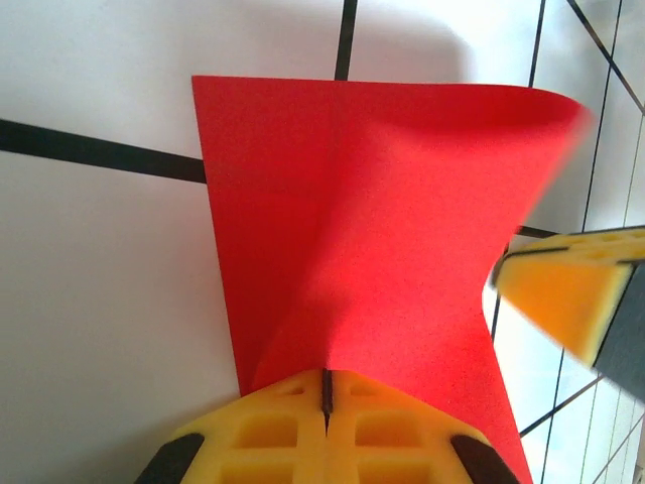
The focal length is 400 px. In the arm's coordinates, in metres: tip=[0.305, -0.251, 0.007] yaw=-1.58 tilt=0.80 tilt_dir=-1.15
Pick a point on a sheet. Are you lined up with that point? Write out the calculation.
Sheet: at (383, 223)
Where the gripper would land if lowered straight down: (318, 384)
Offset right in the picture ≈ 0.018 m
Offset up in the picture ≈ 0.038 m
Picture right, in the arm's axes = (cos(yaw), sin(yaw)) = (cos(-1.58), sin(-1.58)) = (-0.009, -1.000)
Picture up, in the arm's axes = (-sin(yaw), cos(yaw)) = (1.000, -0.009)
Move = offset right × picture right + offset up × picture up = 0.018 × (-0.009, -1.000) + 0.038 × (1.000, -0.009) = (0.038, -0.018) m
New position = tip + move = (0.305, -0.251) + (0.038, -0.018) = (0.343, -0.269) m
Length of the move = √(0.038² + (-0.018)²) = 0.042 m
Lined up (within 0.02 m)? 0.042 ≥ 0.02, so no
